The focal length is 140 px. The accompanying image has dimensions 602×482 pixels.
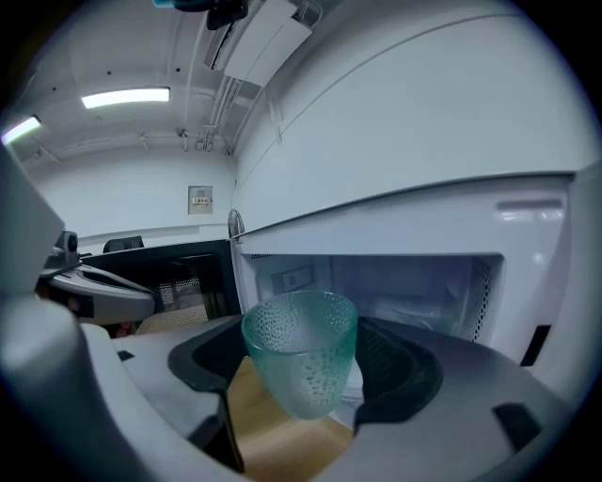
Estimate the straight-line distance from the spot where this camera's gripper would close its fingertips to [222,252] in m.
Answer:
0.17

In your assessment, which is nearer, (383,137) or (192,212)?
(383,137)

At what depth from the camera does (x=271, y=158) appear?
1.40 m

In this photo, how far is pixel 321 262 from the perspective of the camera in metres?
0.39

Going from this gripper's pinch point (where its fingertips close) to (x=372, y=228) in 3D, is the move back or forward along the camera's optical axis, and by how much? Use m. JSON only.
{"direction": "back", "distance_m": 0.036}

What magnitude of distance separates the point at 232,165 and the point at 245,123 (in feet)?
2.75

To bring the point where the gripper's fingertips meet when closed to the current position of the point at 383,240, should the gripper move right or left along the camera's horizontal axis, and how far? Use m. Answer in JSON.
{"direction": "right", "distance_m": 0.050}

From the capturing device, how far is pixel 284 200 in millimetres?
1277

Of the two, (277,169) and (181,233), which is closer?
(277,169)

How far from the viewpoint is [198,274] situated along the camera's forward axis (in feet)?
0.68

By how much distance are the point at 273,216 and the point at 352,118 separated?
1108 mm

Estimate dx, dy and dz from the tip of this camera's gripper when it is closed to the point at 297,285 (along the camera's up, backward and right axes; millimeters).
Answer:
(-51, -243, 1)

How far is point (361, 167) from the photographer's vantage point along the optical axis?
0.68 meters

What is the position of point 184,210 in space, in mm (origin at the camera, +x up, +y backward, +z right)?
(570, -1948, -1916)

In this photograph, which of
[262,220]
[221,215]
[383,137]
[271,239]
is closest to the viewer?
[271,239]

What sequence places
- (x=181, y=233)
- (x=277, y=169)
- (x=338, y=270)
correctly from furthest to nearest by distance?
(x=181, y=233) → (x=277, y=169) → (x=338, y=270)

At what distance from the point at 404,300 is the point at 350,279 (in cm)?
15.0

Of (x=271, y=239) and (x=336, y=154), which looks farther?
(x=336, y=154)

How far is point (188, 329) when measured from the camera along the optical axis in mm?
197

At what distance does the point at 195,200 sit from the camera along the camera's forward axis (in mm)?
2041

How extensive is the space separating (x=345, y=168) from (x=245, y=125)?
7.096 feet

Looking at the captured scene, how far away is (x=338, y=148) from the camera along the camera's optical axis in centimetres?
77.5

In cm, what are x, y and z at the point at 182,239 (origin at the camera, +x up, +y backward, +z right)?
(8.3, -194.1, -194.2)

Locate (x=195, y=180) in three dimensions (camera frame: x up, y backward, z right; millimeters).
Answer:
(1121, -2017, -1825)

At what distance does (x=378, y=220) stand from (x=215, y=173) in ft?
9.73

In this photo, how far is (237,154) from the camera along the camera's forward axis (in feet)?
7.58

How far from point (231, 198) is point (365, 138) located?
242.5 centimetres
